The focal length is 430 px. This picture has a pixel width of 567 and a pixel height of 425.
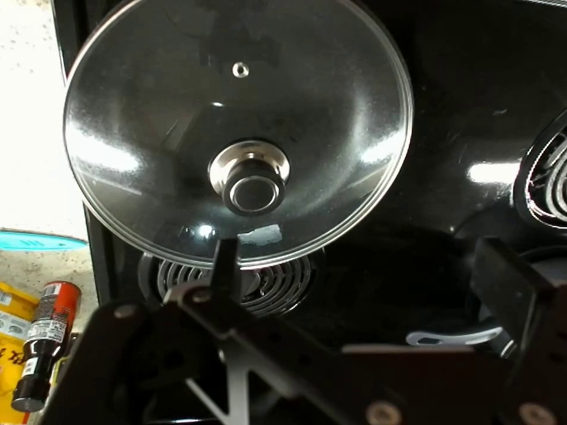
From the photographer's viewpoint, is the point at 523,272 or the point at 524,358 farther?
the point at 523,272

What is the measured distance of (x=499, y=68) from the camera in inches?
16.32

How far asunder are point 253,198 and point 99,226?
0.752 ft

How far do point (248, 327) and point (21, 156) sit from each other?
17.77 inches

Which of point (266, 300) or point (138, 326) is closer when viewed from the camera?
point (138, 326)

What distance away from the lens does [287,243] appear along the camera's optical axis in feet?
1.387

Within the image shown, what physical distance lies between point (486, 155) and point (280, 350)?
46.8 cm

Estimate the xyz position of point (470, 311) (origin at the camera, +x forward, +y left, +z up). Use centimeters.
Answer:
(65.4, -28.1, -15.0)

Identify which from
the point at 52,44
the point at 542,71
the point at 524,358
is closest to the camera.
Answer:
the point at 524,358

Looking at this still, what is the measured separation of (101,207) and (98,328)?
274mm

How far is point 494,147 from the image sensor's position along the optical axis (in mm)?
478

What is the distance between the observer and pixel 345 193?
1.334ft

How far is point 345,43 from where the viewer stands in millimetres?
302

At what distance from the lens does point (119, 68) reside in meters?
0.278

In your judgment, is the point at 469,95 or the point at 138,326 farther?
the point at 469,95

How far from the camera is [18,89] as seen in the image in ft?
1.327

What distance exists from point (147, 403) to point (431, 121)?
41.1 cm

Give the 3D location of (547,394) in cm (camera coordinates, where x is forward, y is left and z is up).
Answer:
(7.4, -4.5, -3.1)

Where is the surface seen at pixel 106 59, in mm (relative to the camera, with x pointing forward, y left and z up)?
(274, 112, 97)

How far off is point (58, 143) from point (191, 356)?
407 millimetres

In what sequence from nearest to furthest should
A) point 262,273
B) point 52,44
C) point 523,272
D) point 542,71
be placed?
point 523,272 < point 52,44 < point 542,71 < point 262,273

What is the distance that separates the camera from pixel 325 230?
1.387 ft

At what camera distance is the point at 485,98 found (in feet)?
1.427
